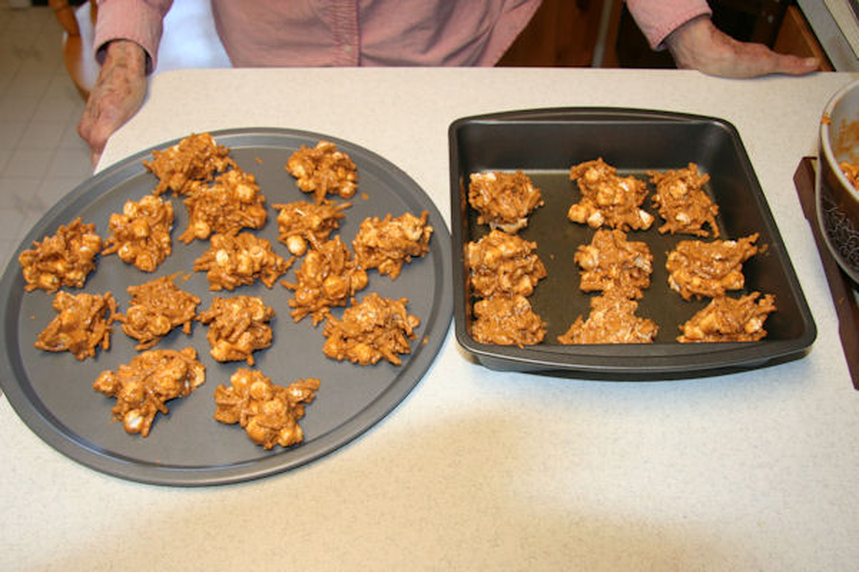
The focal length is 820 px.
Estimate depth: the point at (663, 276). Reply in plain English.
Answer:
From the viewpoint of this photo, the point at (663, 276) is 506 mm away.
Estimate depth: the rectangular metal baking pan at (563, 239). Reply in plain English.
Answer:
From the viewpoint of this photo, the rectangular metal baking pan at (563, 239) is 522 mm away.
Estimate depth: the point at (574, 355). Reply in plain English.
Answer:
From the viewpoint of this photo, the point at (574, 355) is 438 mm away.
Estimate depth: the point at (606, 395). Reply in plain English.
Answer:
From the viewpoint of this photo, the point at (606, 395) is 470 mm away.
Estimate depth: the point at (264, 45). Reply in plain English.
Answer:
From the viewpoint of this photo, the point at (264, 45) is 641 mm away.
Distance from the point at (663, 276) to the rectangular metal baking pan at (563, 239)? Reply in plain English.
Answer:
The straight-line distance between the rectangular metal baking pan at (563, 239) and the point at (663, 276) is 66 mm.
